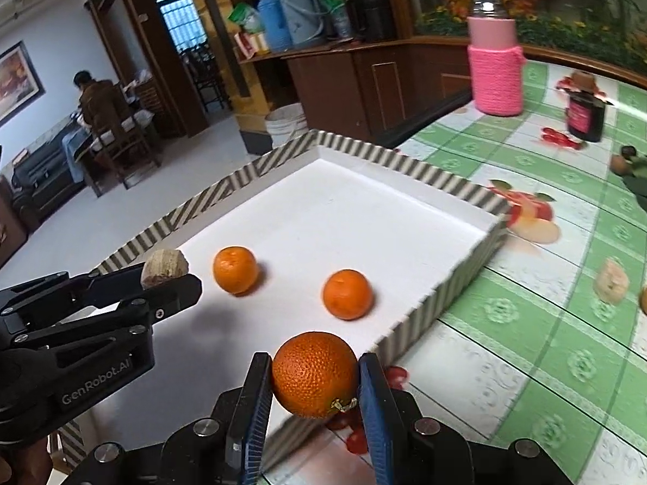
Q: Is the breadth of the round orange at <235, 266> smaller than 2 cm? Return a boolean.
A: False
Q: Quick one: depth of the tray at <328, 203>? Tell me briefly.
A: 30.0 cm.
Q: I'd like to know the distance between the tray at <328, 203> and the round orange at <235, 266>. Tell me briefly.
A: 11.5 cm
